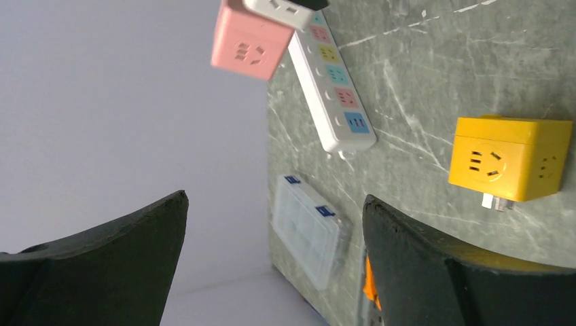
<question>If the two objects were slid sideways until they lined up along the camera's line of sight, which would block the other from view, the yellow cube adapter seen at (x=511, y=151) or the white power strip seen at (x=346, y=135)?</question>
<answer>The yellow cube adapter</answer>
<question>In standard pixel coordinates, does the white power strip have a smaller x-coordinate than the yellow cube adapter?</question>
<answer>Yes</answer>
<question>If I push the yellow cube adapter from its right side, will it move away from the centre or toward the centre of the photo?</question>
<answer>Toward the centre</answer>
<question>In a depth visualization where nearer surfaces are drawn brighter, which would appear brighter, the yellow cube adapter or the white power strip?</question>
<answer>The yellow cube adapter</answer>
